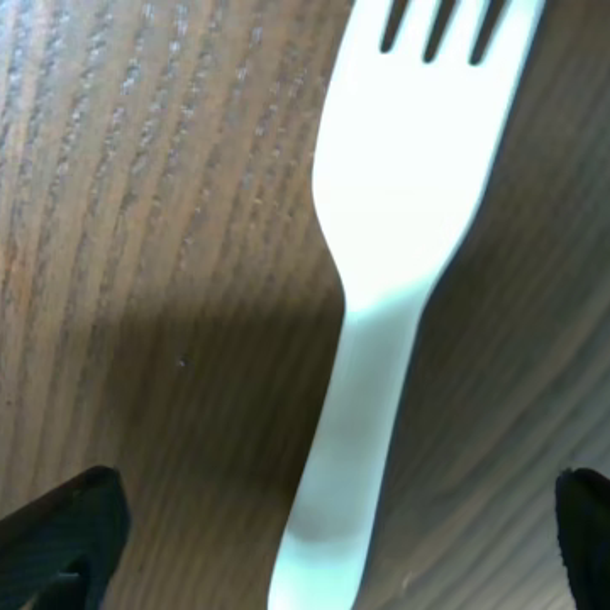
From the wrist cam's viewpoint, getting the tool on the white fork means going up.
Relative to my fingers, the white fork is on my right.
